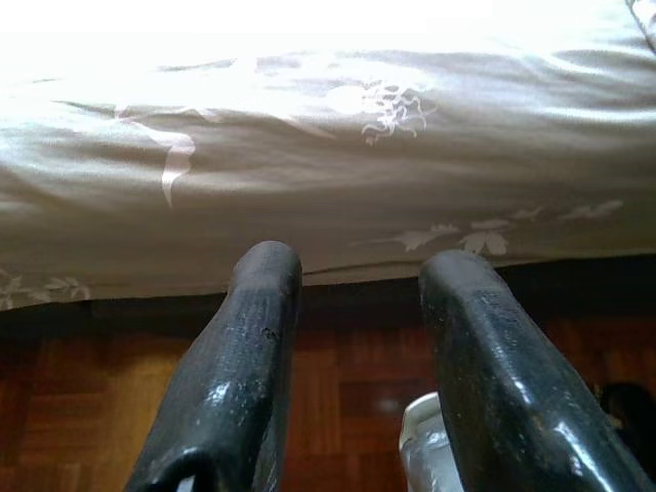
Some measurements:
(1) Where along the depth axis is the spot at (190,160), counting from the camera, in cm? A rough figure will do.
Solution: 31 centimeters
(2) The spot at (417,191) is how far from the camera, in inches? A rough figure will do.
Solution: 12 inches
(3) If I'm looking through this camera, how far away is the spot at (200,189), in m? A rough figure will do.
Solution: 0.31 meters
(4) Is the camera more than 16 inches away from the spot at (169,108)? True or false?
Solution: false
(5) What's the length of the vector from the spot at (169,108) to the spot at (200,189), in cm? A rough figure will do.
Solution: 7 centimeters
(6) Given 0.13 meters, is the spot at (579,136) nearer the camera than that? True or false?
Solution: false
